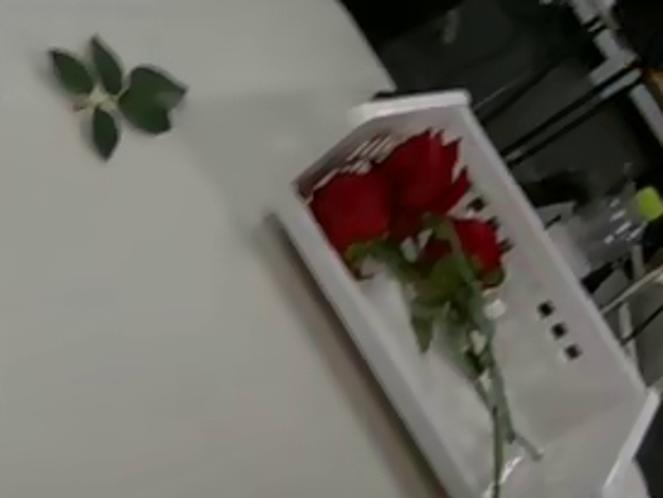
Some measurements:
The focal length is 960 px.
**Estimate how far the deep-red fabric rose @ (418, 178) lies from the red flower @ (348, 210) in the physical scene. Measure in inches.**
A straight line from the red flower @ (348, 210) to the deep-red fabric rose @ (418, 178) would be 2.8 inches long.

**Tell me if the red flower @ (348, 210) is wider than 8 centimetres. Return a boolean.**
False

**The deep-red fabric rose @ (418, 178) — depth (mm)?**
In camera coordinates, the deep-red fabric rose @ (418, 178) has a depth of 807 millimetres.

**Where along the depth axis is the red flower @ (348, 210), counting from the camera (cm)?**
The estimated depth of the red flower @ (348, 210) from the camera is 78.4 centimetres.

